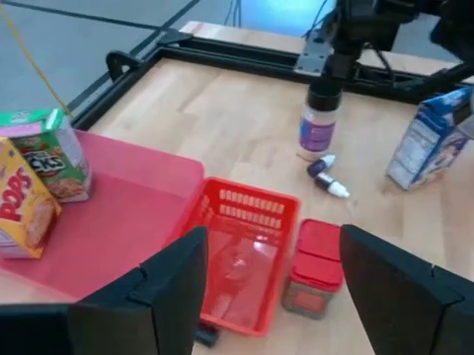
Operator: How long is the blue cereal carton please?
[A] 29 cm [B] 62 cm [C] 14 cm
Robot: [C]
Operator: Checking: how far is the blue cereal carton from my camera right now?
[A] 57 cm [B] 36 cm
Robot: [B]
